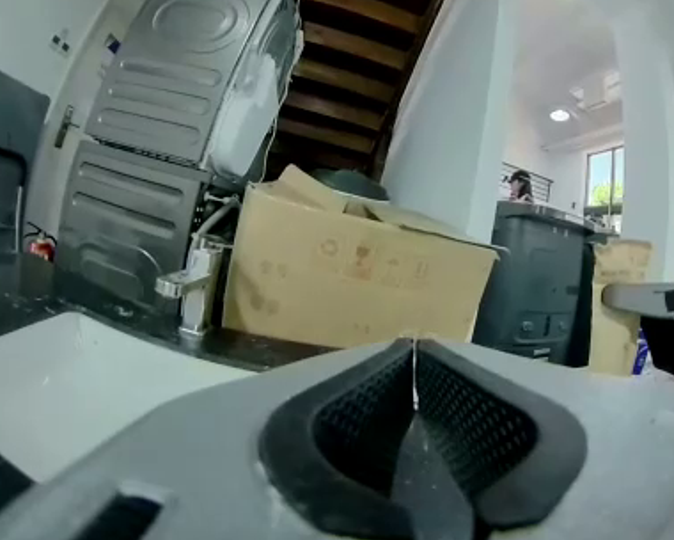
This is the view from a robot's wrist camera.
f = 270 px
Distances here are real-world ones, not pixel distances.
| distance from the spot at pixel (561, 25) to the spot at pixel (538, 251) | 2.56 metres |
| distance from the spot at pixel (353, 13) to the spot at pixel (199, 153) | 1.39 metres |
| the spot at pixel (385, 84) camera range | 1.67 metres |
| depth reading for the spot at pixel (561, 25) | 1.25 metres |
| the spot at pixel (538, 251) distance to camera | 0.86 metres |
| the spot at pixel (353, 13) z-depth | 1.21 metres |
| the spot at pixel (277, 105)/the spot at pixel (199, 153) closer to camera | the spot at pixel (199, 153) |
